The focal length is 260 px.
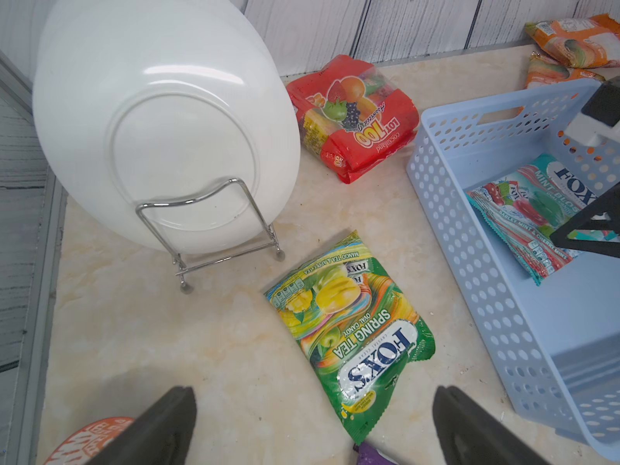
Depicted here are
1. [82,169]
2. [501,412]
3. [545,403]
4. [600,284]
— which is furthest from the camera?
[600,284]

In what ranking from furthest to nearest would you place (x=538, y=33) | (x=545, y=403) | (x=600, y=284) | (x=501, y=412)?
1. (x=538, y=33)
2. (x=600, y=284)
3. (x=501, y=412)
4. (x=545, y=403)

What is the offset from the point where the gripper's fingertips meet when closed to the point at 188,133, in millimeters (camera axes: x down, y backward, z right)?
(-122, -101, -88)

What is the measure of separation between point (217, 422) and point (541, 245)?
1.339 ft

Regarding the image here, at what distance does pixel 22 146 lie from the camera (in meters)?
0.369

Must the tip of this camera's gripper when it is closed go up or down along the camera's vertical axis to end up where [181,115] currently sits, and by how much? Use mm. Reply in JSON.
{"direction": "up", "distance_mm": 132}

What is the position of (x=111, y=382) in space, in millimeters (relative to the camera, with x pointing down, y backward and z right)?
(143, -254, -203)

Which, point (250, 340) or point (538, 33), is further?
point (538, 33)

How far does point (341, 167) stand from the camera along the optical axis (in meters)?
0.344

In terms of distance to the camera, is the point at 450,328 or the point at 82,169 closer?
the point at 82,169

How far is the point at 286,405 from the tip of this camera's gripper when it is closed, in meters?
0.197

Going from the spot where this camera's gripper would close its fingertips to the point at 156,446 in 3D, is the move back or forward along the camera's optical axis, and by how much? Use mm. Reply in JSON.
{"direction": "back", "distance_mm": 25}

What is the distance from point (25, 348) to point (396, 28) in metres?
0.664

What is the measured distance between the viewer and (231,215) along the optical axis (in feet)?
0.805

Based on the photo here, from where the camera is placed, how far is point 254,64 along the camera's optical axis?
19.3cm

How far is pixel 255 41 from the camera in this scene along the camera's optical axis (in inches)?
7.94

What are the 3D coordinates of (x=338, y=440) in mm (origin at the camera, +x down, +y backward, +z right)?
(191, -246, 27)

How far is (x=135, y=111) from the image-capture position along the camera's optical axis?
17.5 centimetres

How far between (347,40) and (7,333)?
59.8 centimetres

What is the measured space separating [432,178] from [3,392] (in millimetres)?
521

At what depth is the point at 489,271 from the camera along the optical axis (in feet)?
0.826

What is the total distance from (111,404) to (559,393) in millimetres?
398

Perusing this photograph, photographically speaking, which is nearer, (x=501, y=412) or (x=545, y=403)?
(x=545, y=403)

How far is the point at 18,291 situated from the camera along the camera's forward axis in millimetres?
316

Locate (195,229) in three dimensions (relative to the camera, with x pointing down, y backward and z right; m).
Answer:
(-0.002, -0.243, -0.107)

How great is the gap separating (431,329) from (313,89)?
12.64 inches

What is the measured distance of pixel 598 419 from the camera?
22.8 centimetres
